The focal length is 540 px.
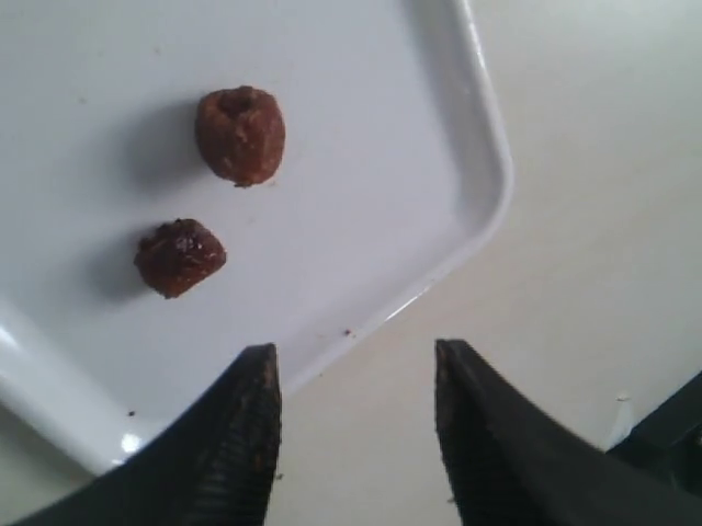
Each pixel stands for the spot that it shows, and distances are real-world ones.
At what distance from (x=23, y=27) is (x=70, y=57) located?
0.040 ft

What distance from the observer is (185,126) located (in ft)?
0.55

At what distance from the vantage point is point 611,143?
0.856ft

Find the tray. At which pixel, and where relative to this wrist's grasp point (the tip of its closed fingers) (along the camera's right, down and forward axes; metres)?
[488,132], offset (0.054, -0.075, 0.098)

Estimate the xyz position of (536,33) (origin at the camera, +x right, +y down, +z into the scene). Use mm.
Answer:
(75, -82, 217)

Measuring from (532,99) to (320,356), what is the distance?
13.9 centimetres

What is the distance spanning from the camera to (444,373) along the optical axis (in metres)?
0.11

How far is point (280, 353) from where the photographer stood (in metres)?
0.21

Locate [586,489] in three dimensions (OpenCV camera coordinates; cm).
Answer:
(2.8, 2.9, 6.4)

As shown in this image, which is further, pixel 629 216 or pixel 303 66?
pixel 629 216

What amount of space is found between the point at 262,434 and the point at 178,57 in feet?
0.37

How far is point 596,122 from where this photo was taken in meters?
0.25

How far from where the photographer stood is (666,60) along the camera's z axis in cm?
25.8

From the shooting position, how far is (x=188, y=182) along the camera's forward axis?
0.17 metres

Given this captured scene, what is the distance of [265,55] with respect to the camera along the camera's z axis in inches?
6.69

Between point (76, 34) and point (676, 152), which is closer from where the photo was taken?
point (76, 34)

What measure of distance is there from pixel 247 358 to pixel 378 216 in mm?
115

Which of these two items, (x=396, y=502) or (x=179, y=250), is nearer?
(x=179, y=250)
